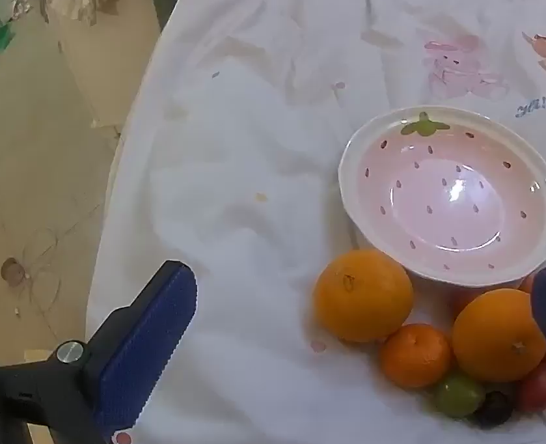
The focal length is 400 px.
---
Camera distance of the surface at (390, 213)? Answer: 323 millimeters
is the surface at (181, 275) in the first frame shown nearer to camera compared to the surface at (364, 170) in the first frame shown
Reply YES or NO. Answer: YES
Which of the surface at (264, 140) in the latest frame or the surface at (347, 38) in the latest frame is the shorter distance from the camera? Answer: the surface at (264, 140) in the latest frame
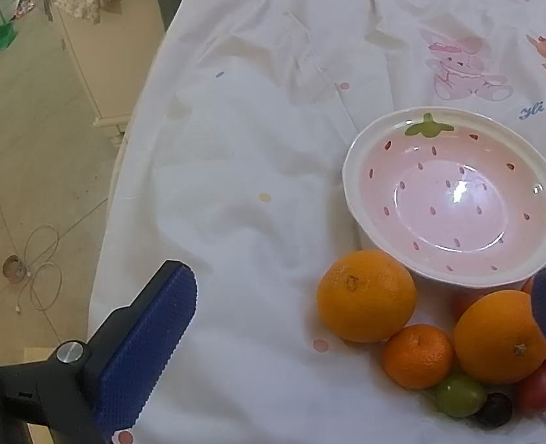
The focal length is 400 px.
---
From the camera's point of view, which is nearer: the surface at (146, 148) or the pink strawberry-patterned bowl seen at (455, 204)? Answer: the pink strawberry-patterned bowl seen at (455, 204)
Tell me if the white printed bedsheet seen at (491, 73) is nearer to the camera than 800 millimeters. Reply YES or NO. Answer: YES
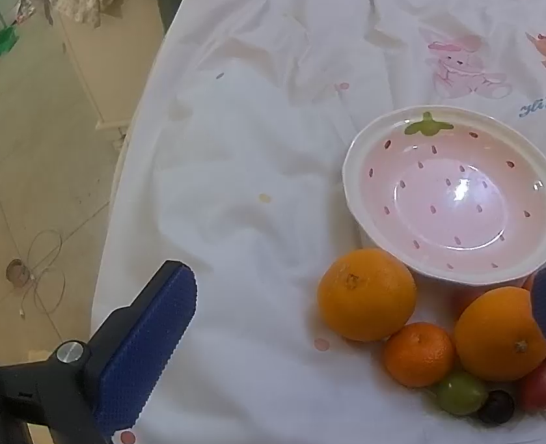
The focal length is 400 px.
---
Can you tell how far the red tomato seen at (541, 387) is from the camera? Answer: 195 millimeters
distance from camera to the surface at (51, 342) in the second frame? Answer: 813 millimeters
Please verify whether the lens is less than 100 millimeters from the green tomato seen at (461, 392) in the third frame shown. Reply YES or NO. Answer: NO
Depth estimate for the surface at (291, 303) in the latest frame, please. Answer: 273 millimeters
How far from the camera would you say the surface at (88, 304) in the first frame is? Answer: 332 millimeters
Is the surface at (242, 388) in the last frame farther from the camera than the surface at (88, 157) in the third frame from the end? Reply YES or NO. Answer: NO
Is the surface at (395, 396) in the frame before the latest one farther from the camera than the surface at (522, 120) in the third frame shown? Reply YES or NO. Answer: NO
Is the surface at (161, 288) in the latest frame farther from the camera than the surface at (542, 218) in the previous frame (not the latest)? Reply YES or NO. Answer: NO
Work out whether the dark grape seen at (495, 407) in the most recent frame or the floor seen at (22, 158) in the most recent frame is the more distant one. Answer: the floor
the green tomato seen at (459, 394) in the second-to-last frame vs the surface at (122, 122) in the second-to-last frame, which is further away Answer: the surface at (122, 122) in the second-to-last frame
